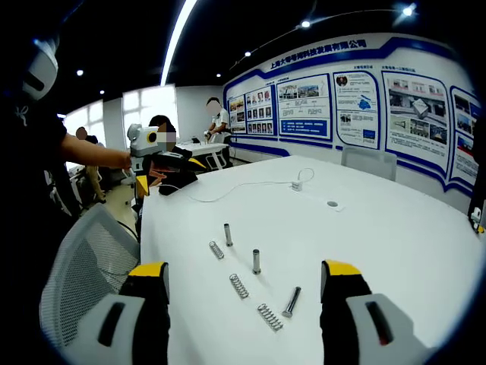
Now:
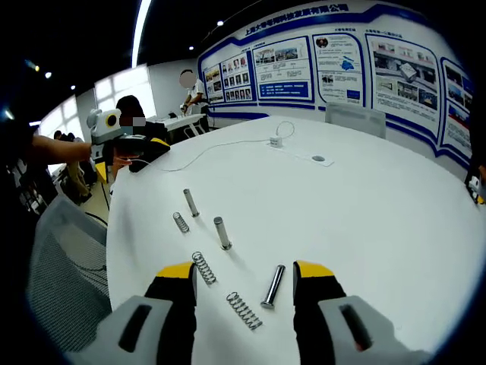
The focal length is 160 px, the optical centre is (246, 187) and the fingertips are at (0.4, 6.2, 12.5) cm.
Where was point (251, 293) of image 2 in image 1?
[276, 305]
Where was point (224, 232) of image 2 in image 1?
[258, 261]
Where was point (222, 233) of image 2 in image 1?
[256, 261]
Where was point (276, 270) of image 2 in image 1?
[294, 290]
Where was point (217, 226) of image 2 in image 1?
[254, 256]
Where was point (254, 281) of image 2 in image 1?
[278, 297]
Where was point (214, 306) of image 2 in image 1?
[246, 313]
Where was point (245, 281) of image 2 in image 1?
[271, 297]
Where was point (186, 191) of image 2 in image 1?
[226, 225]
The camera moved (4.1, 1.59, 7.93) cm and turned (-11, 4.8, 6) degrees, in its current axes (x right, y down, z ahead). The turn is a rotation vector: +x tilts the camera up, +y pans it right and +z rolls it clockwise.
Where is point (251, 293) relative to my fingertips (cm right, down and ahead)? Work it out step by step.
In image 1: (276, 305)
Lens distortion: too large to triangulate
Depth ≈ 16.3 cm
Right of the camera ≈ 0.7 cm
Down from the camera ≈ 12.8 cm
Offset = (right, down, depth) - fingertips = (0.7, 12.8, 16.3) - (0.4, 6.2, 12.5) = (0.3, 6.6, 3.8) cm
Would closing now pinch that exact spot? no
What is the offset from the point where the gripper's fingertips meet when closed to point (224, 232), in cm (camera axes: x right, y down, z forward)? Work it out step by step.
In image 1: (258, 261)
Lens distortion: too large to triangulate
Depth ≈ 20.9 cm
Right of the camera = (x - centre x) · depth / focal length = (224 - 246) · 20.9 / 160 = -2.9 cm
Down from the camera = (y - centre y) · depth / focal length = (232 - 187) · 20.9 / 160 = 5.9 cm
Offset = (right, down, depth) - fingertips = (-2.9, 5.9, 20.9) - (0.4, 6.2, 12.5) = (-3.3, -0.3, 8.4) cm
Would closing now pinch that exact spot? no
